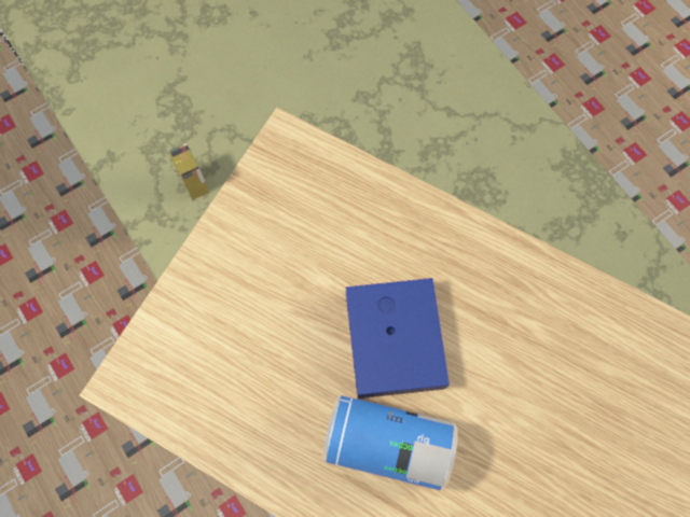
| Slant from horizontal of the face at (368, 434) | 2 deg |
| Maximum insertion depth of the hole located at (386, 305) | 0.3 cm |
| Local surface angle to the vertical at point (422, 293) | 90 deg |
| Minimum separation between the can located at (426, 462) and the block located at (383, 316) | 0.5 cm |
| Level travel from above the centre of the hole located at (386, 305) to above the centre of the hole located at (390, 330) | 2.8 cm |
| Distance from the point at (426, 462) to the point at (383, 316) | 15.6 cm |
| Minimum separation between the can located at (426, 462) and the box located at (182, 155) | 28.1 cm |
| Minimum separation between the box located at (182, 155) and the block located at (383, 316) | 19.9 cm |
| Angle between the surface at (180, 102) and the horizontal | 0 deg |
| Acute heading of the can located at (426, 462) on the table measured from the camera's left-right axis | 13 deg |
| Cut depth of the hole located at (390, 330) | 0.9 cm |
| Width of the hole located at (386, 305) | 1.9 cm |
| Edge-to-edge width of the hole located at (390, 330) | 1.0 cm |
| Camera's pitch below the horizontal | 71 deg |
